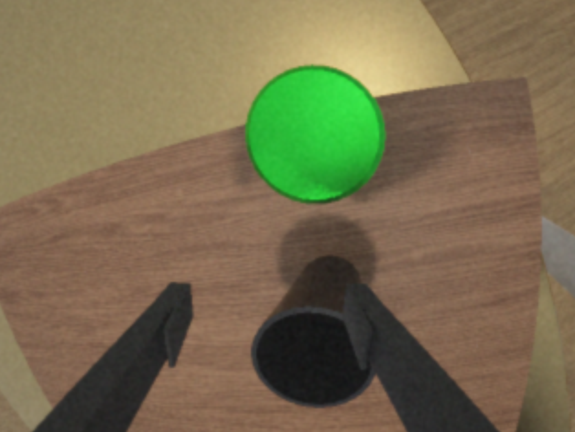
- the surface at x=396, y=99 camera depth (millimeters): 222
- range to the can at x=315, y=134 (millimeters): 204
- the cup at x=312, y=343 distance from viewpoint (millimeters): 227
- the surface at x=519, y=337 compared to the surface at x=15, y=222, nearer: surface at x=519, y=337
